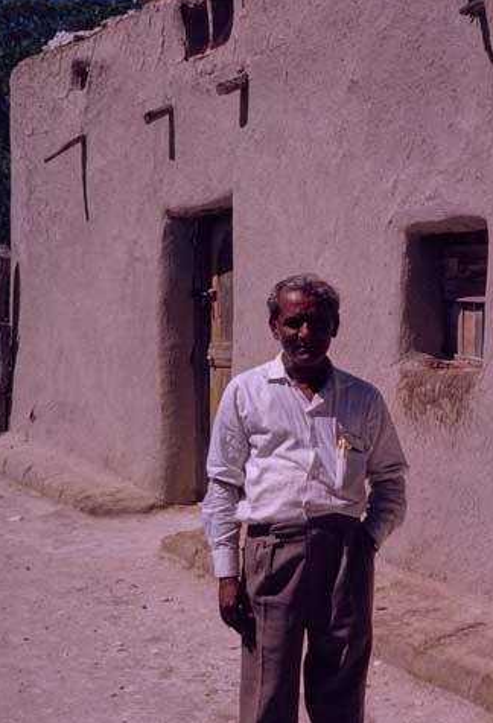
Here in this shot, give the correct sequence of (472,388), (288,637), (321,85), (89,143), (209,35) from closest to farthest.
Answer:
(288,637), (472,388), (321,85), (209,35), (89,143)

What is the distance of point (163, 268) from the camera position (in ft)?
26.9

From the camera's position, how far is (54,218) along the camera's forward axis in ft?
34.3

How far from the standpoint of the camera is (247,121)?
7.09 metres

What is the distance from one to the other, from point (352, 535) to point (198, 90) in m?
5.28

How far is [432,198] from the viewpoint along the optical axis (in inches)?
210

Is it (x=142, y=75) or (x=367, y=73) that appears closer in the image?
(x=367, y=73)

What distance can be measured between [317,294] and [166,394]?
204 inches

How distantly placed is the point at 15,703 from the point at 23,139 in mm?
7719

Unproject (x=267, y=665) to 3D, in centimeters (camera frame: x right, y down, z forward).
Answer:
(5, 79, 303)

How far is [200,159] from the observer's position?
7.76 meters

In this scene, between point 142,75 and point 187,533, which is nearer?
point 187,533

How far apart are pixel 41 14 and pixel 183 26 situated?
1323 centimetres

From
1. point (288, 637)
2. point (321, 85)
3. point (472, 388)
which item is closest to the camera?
point (288, 637)

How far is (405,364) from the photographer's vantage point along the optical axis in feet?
18.5

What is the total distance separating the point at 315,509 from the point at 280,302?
1.83 ft

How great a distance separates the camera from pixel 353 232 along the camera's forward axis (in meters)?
5.95

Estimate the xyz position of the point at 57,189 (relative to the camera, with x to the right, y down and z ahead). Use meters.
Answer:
(-1.67, -1.52, 10.36)

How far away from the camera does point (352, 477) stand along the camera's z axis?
3070 millimetres

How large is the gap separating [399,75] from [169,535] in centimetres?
321

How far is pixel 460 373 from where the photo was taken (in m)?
5.25

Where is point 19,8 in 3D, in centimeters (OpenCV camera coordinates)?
(-392, -608, 2020)

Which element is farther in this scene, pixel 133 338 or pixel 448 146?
pixel 133 338
